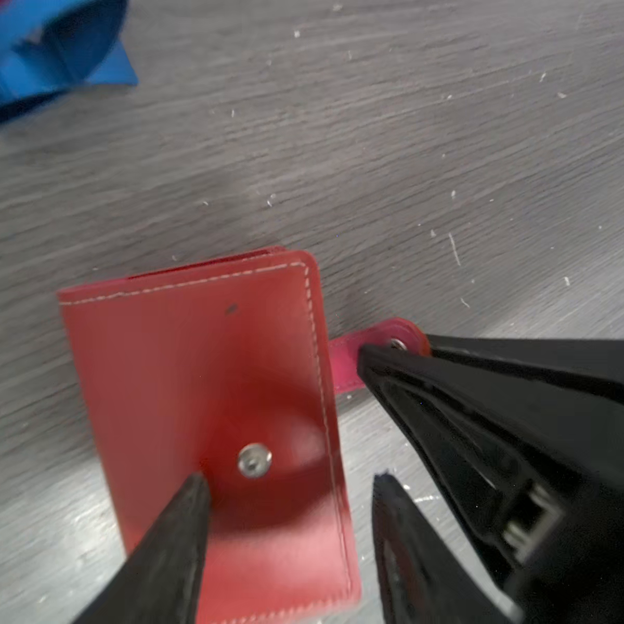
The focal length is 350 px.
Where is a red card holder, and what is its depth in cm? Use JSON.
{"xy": [186, 367], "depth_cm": 8.7}
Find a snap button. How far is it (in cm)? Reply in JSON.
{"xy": [255, 460], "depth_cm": 9.2}
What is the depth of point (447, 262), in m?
0.169
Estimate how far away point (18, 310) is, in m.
0.105
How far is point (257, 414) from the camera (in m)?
0.091
